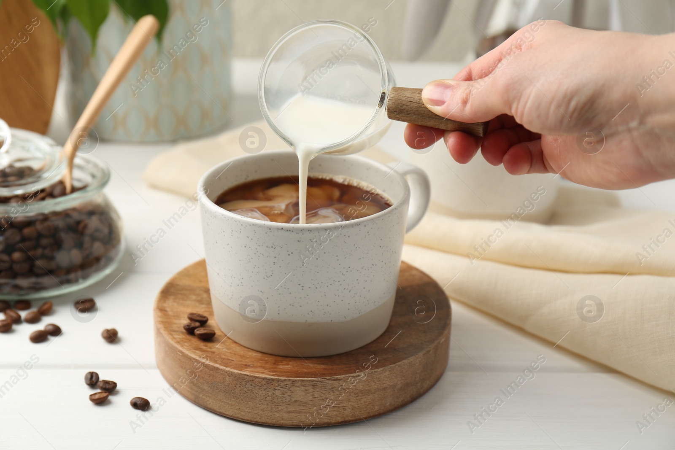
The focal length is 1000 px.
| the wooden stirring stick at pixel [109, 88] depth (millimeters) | 579 |
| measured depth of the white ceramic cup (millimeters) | 440 |
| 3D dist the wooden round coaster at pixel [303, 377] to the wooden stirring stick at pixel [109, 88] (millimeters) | 233 |
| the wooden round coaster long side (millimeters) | 131 |
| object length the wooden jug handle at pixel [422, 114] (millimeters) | 48 |
